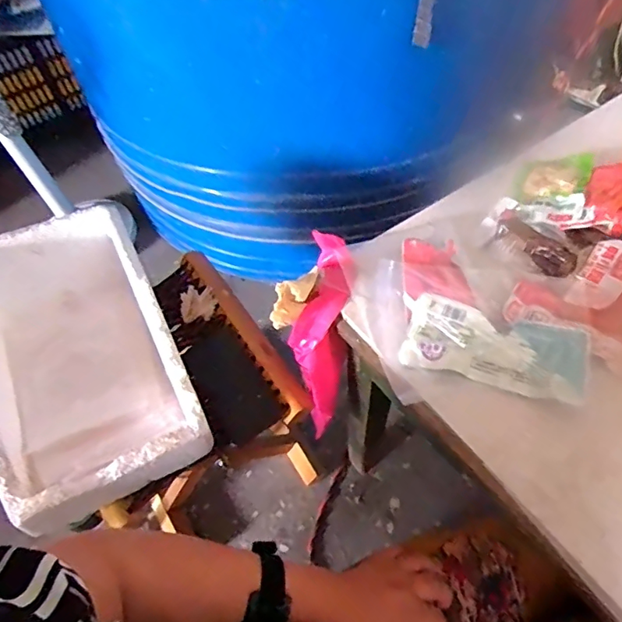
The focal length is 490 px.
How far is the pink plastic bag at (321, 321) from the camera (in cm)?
61.0
